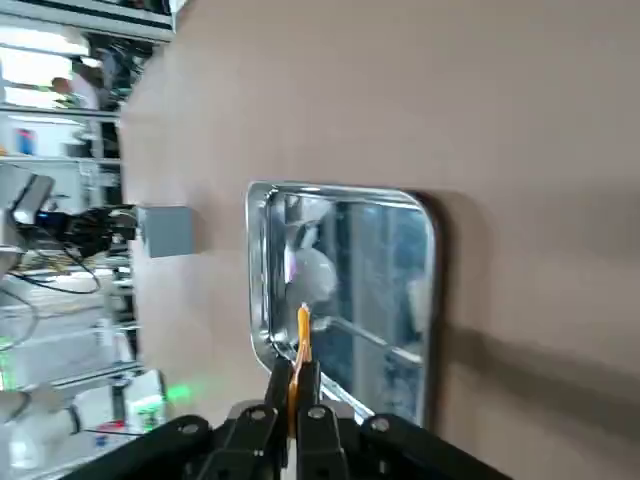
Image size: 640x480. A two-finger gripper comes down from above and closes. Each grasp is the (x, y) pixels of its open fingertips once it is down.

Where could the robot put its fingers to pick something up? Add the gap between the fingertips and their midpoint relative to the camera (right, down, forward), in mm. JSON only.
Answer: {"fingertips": [[302, 156], [303, 216]], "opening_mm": 54, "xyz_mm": [-17, -50, 354]}

